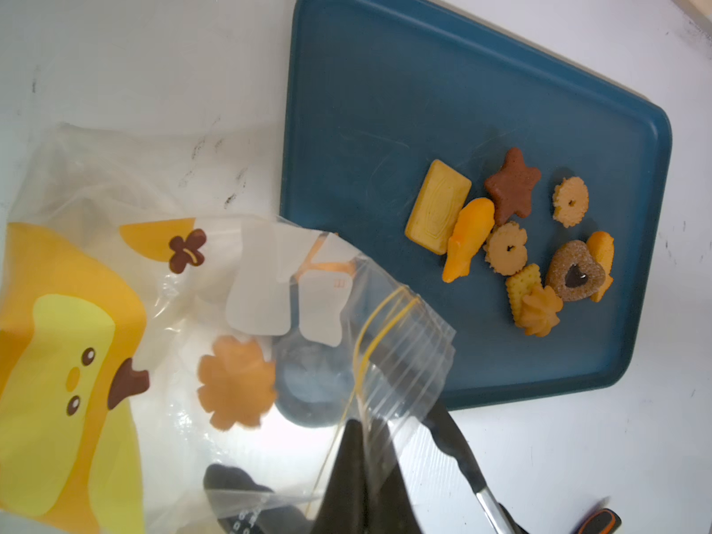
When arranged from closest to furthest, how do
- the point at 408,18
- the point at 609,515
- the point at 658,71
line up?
the point at 408,18 < the point at 658,71 < the point at 609,515

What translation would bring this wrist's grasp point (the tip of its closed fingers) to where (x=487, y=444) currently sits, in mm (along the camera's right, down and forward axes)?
(120, 106, 180)

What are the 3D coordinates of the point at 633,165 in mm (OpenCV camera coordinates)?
(277, -95, 284)

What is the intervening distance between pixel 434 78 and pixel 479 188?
0.264 ft

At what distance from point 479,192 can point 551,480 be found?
30.6 centimetres

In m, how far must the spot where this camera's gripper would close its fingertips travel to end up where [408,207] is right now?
0.15

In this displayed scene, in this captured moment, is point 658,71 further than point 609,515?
No

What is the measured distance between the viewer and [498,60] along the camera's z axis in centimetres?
21.9

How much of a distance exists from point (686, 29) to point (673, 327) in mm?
307

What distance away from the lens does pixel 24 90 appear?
14.5 centimetres

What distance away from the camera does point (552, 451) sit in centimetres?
30.8

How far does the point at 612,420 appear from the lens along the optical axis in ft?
1.10

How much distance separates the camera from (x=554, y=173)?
0.822ft

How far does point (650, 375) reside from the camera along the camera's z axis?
34.9 cm

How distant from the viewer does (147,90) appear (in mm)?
159

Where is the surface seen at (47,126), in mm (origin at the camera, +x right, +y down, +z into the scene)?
(-148, -64, 149)

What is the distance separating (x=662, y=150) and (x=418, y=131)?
0.28 metres

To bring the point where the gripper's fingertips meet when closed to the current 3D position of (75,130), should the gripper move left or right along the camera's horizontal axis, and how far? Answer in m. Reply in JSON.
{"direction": "left", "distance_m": 0.142}

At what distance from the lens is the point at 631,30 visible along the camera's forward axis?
26.2cm

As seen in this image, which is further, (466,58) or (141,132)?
(466,58)

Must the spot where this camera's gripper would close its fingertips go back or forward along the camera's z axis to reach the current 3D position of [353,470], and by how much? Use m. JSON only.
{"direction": "back", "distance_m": 0.023}

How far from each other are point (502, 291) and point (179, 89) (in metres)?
0.26

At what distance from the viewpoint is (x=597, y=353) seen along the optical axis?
30.5 centimetres

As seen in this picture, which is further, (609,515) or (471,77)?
(609,515)

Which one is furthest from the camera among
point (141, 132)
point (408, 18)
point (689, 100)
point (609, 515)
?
point (609, 515)

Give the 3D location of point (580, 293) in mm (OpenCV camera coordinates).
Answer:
(197, 21, 254)

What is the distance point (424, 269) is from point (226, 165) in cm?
14.7
